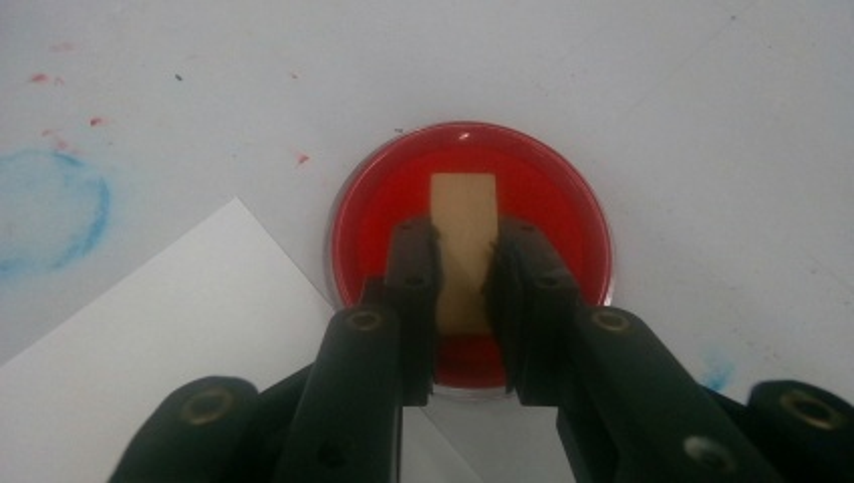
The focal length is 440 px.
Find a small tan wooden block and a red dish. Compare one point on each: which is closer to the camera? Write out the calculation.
Small tan wooden block: at (464, 206), depth ≈ 9.9 cm
Red dish: at (544, 192), depth ≈ 12.5 cm
Compare the depths: 9.9 < 12.5
Answer: small tan wooden block
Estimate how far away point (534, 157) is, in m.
0.127
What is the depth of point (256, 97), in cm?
15.0
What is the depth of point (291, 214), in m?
0.136
